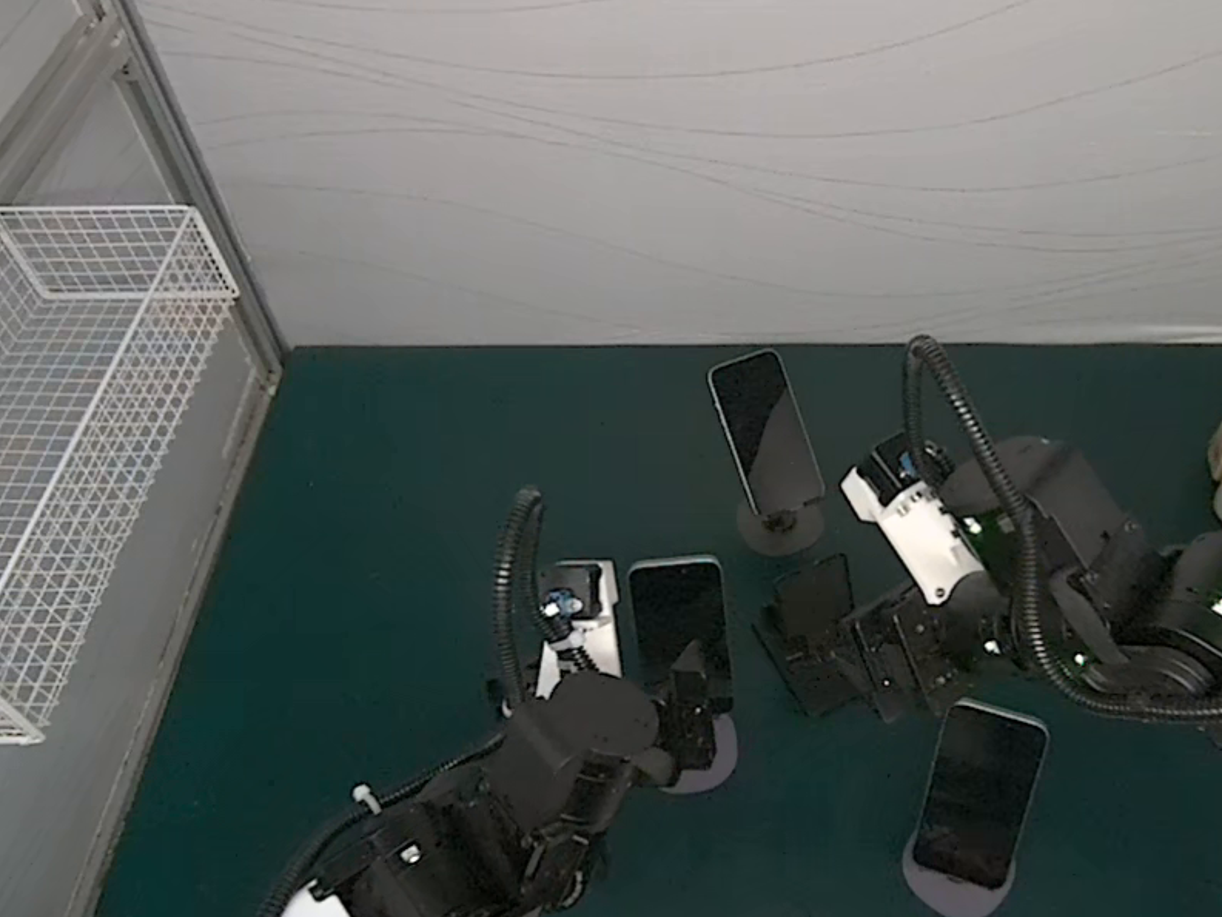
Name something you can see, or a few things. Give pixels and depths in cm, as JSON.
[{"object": "grey round stand front", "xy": [968, 900], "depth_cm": 85.4}, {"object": "black round stand back", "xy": [769, 532], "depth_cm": 110.1}, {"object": "black phone", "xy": [762, 407], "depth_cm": 103.9}, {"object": "black phone", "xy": [985, 814], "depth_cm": 78.6}]
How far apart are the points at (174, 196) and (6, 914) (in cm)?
63.5
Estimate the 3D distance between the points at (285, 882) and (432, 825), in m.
0.068
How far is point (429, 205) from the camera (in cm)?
112.1
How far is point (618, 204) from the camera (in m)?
1.133
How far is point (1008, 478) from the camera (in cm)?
50.6
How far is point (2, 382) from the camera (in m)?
0.772
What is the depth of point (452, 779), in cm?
57.5
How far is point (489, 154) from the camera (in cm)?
107.9
